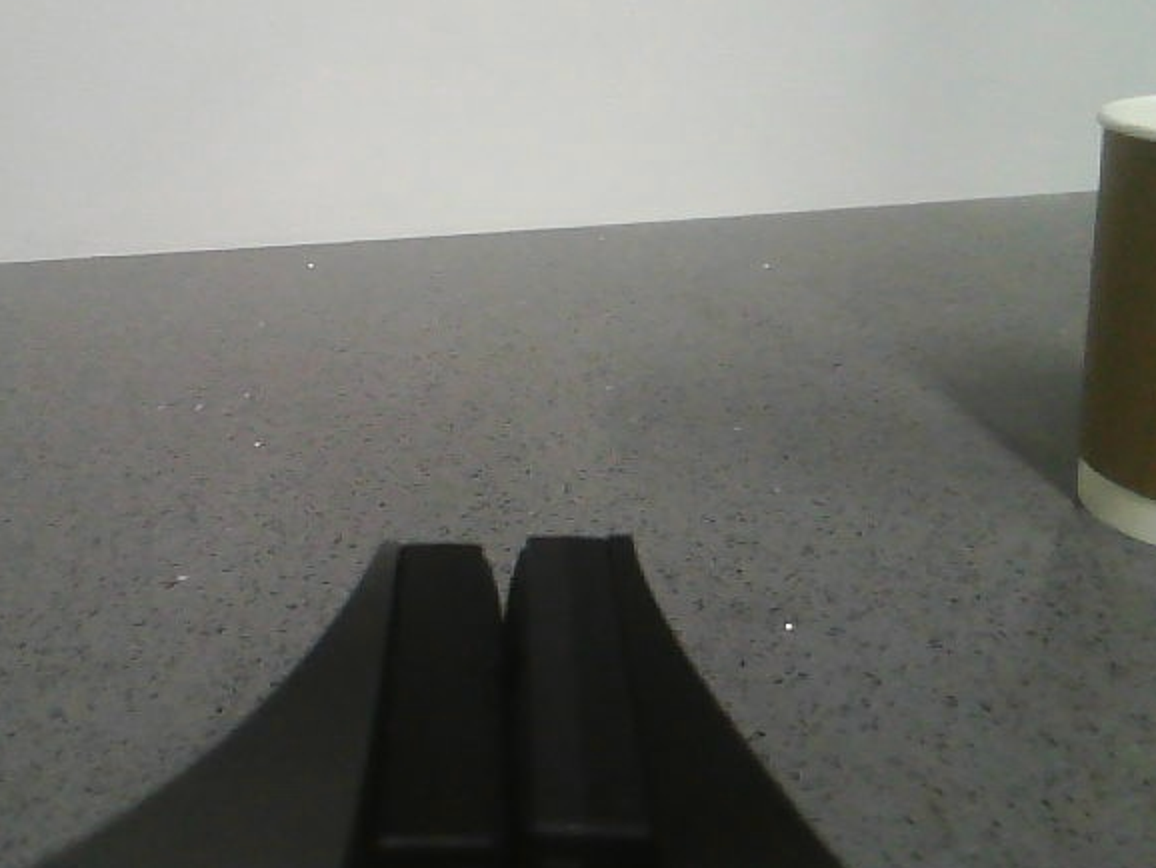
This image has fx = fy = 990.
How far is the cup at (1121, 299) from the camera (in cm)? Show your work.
True size ~ 13.7 cm
Endpoints: (1121, 101), (1121, 531)
Apparent size = 531 - 101 = 430 px
Distance from the camera = focal length * true size / apparent size = 990 * 13.7 / 430 = 31.5 cm
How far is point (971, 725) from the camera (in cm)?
24.8
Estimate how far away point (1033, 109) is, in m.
0.69
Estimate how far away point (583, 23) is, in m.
0.65
